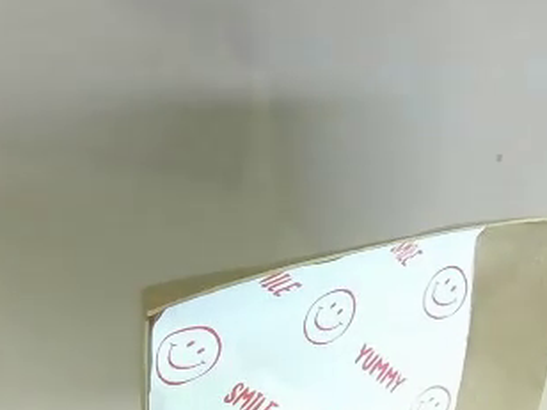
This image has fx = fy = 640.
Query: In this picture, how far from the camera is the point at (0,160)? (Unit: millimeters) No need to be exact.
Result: 286 millimeters
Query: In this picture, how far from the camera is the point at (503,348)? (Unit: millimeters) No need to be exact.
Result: 189 millimeters
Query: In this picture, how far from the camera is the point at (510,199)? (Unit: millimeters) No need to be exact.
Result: 341 millimeters
